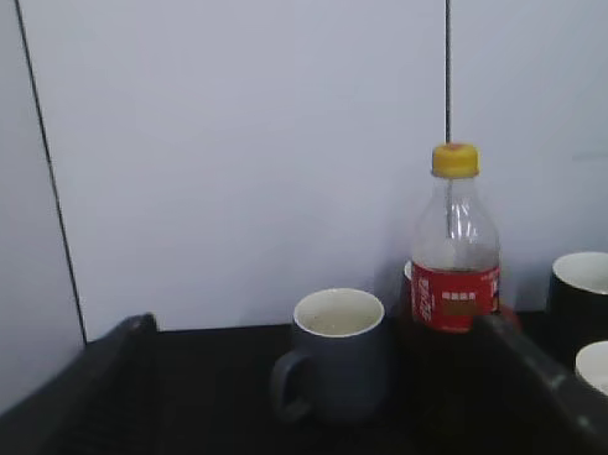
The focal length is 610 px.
Where along the depth axis is point (x=295, y=357), counting from the camera? 47.9 cm
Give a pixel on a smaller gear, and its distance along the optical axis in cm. smaller gear not visible
What's the as-the-crow-flies distance from point (x=560, y=61) to point (x=67, y=37)? 46.5 cm
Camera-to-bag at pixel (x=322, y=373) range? no bag visible
